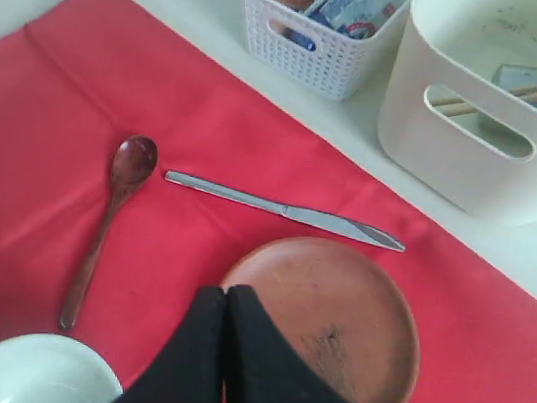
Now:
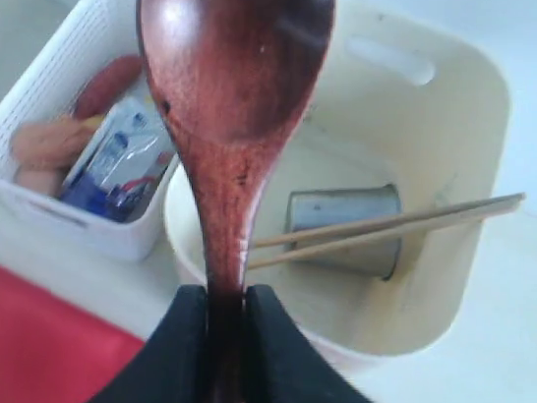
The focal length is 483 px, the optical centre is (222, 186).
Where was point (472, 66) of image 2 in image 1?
out of view
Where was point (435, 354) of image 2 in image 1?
out of view
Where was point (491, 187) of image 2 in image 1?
out of view
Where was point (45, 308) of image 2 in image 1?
[260, 111]
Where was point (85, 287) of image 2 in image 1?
[290, 110]
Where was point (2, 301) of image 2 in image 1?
[229, 99]
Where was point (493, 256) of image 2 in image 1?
out of view
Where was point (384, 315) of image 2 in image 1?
out of view
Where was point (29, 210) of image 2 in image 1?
[266, 35]
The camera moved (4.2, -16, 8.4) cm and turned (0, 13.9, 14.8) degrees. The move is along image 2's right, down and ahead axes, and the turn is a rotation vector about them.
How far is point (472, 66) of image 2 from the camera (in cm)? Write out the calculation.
In image 1: out of view, so can't triangulate
Depth by eye ≈ 35.9 cm
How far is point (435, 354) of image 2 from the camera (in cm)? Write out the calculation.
In image 1: out of view, so can't triangulate
Depth by eye ≈ 39.0 cm
